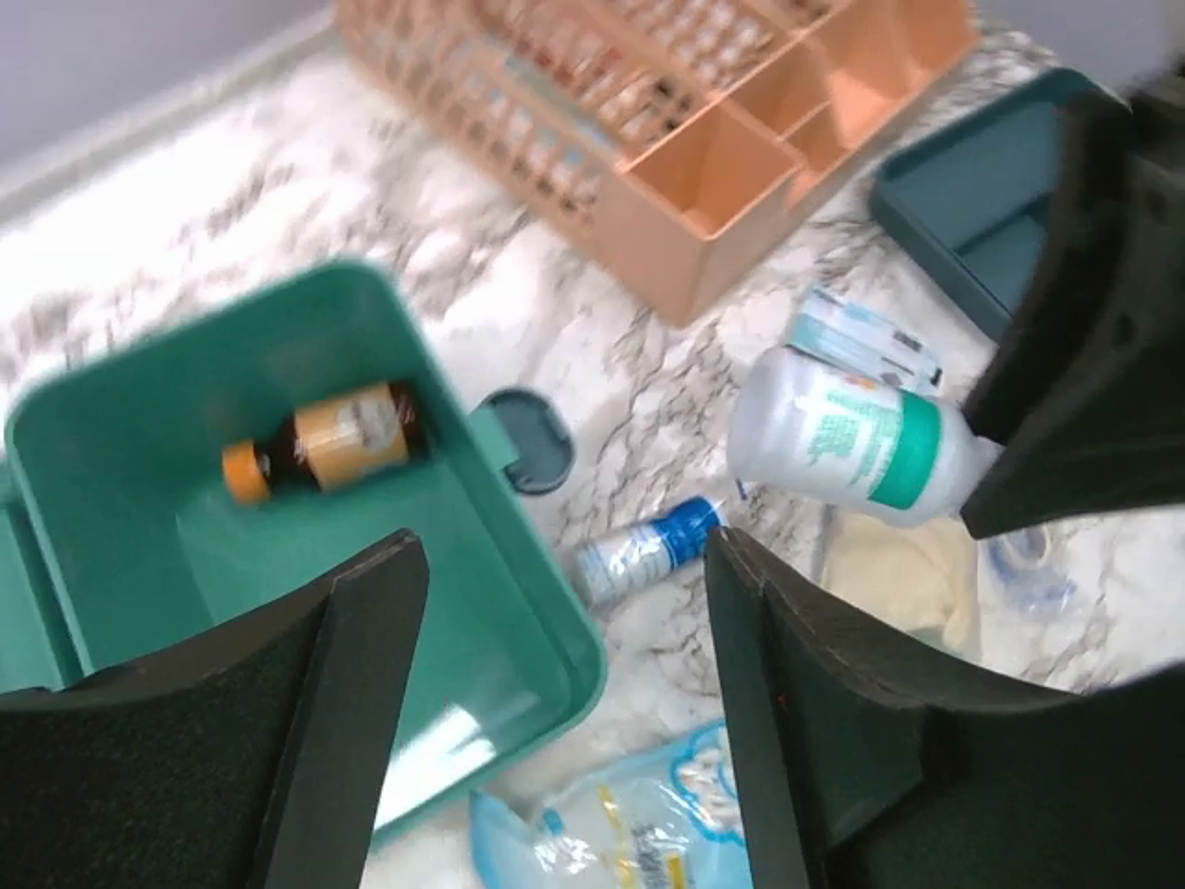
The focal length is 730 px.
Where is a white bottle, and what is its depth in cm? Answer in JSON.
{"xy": [817, 430], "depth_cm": 21.7}
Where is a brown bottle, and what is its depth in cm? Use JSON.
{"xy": [339, 439], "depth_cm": 36.1}
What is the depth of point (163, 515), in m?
0.369
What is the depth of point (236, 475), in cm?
35.8
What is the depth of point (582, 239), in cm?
46.0
